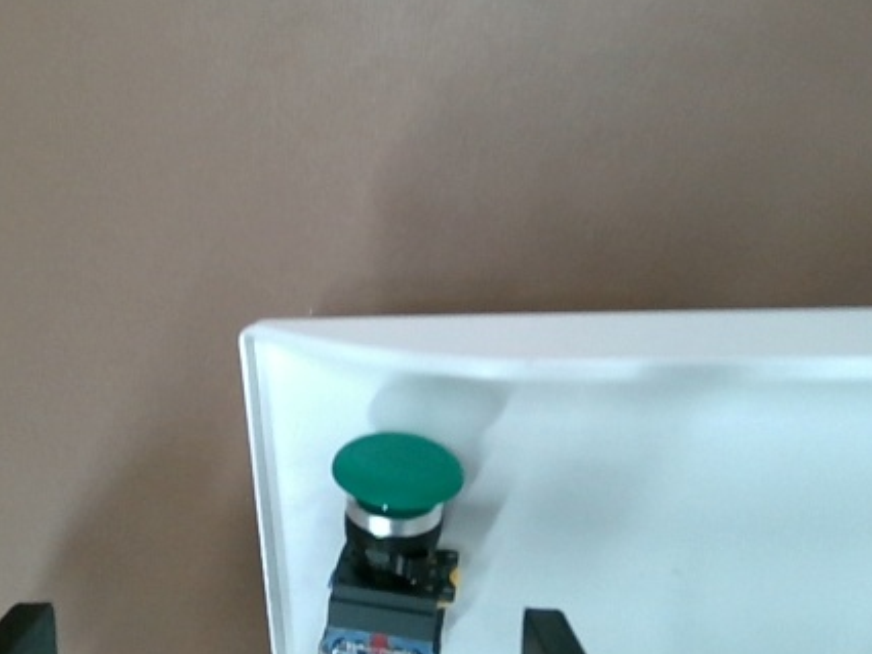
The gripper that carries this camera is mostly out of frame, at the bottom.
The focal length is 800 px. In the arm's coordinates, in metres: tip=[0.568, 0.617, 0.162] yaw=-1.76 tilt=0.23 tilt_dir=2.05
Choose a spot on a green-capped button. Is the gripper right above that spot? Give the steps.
Green-capped button: at (399, 474)
Going straight down, the gripper lands at: (356, 473)
Offset right in the picture ≈ 0.013 m
Offset up in the picture ≈ -0.002 m
Picture right, in the arm's axes = (cos(yaw), sin(yaw)) = (cos(-1.76), sin(-1.76)) = (-0.188, -0.982)
Picture up, in the arm's axes = (-sin(yaw), cos(yaw)) = (0.982, -0.188)
Move = offset right · picture right + offset up · picture up = 0.013 · (-0.188, -0.982) + (-0.002) · (0.982, -0.188) = (-0.004, -0.012) m
Goal = tip + move = (0.568, 0.617) + (-0.004, -0.012) = (0.564, 0.605) m
Distance to move = √((-0.004)² + (-0.012)²) = 0.013 m
Lined up (within 0.02 m)? 0.013 < 0.02, so yes
